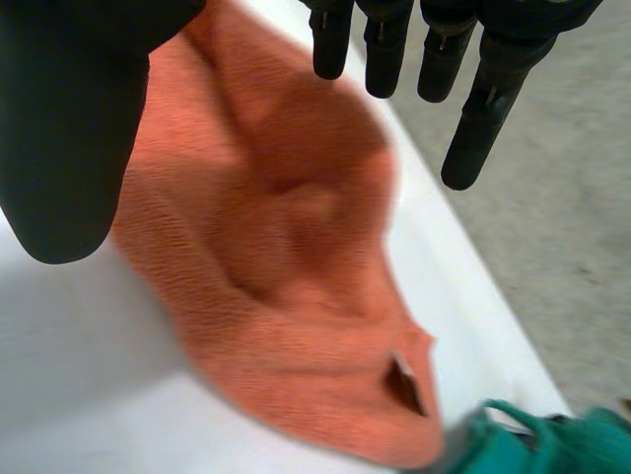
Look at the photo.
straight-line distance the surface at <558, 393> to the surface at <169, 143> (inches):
24.2
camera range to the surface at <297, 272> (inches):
7.7
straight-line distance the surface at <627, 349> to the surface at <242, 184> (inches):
21.9
